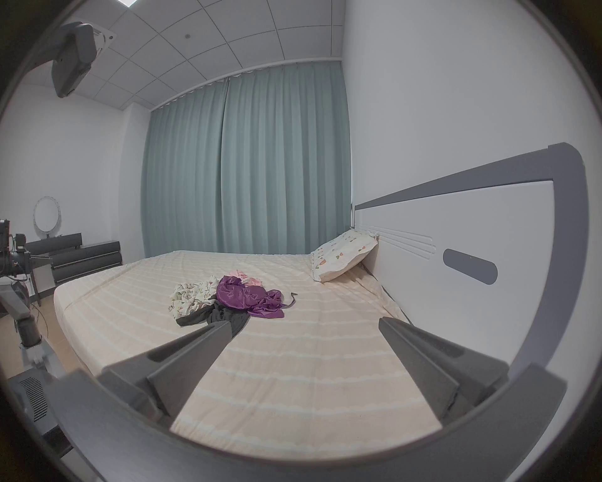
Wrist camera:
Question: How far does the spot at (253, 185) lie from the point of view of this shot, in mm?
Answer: Somewhere near 1804 mm.

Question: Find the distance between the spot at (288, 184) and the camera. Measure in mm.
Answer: That's 1760 mm.

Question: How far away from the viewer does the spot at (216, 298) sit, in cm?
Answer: Roughly 57.3 cm.

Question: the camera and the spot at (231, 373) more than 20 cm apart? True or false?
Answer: true

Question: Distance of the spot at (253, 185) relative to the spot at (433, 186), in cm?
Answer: Around 178.8 cm.

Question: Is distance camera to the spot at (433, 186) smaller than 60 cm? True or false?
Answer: true

